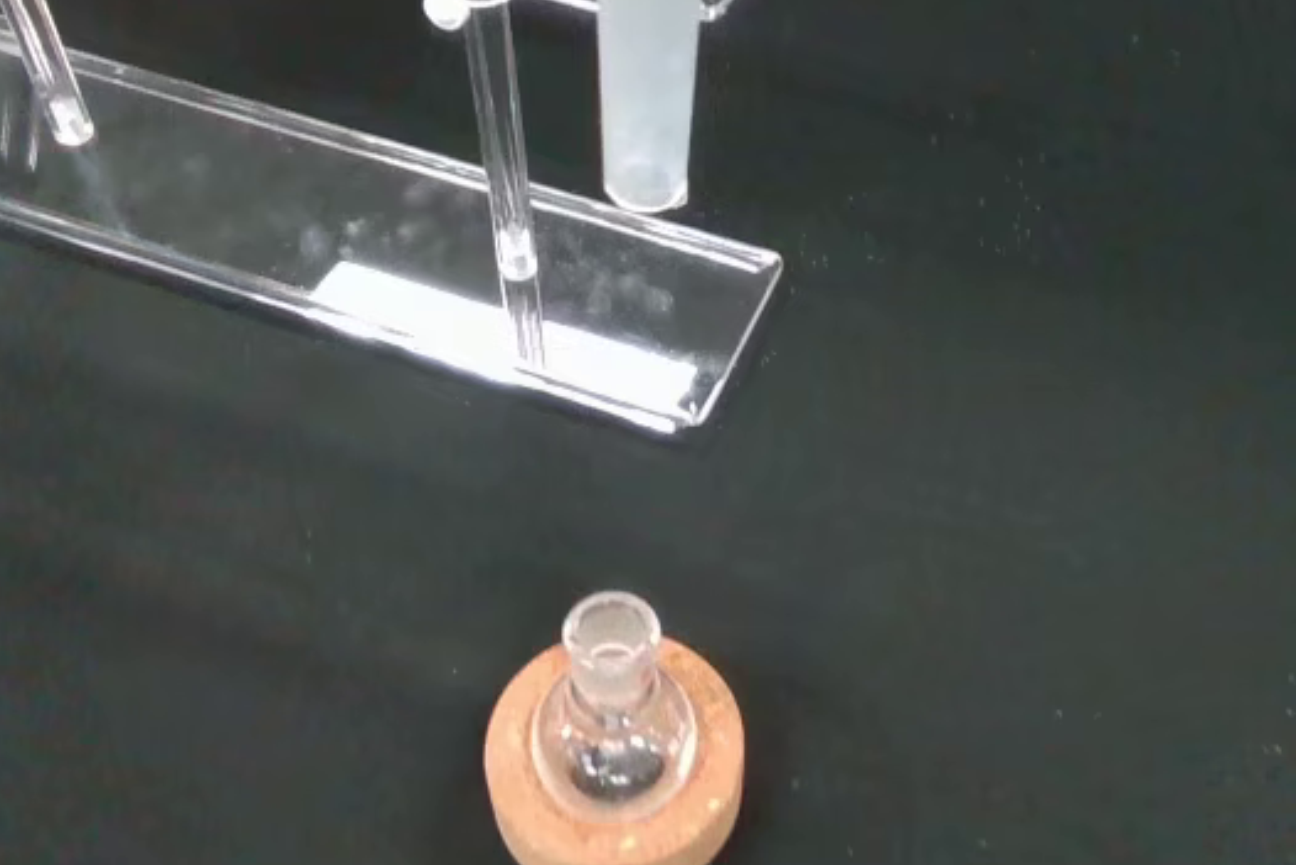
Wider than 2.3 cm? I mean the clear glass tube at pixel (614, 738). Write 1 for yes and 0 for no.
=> 1
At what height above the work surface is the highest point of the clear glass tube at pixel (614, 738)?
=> approximately 8.9 cm
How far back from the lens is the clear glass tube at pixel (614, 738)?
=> approximately 43.4 cm
